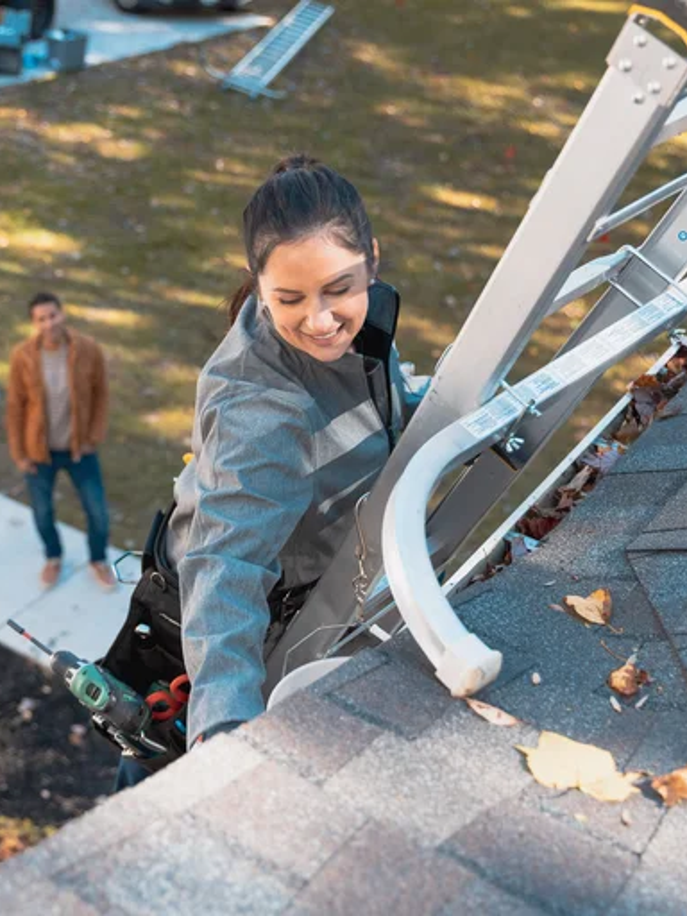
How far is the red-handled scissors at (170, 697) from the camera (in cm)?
266.6
